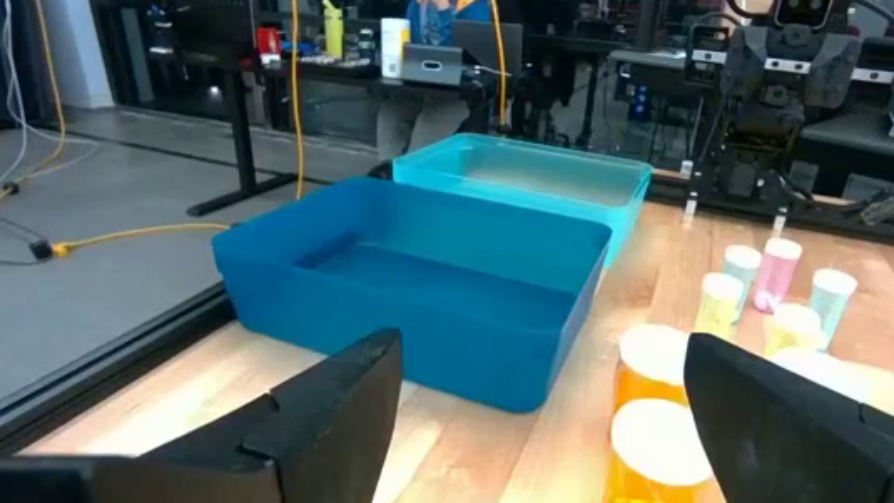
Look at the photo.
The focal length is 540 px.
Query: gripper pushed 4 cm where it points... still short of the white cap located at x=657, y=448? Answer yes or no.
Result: Yes.
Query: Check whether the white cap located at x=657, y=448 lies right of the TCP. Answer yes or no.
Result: Yes.
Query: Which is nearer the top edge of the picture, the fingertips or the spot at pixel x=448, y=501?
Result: The fingertips.
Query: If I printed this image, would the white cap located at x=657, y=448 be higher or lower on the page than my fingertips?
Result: Lower.
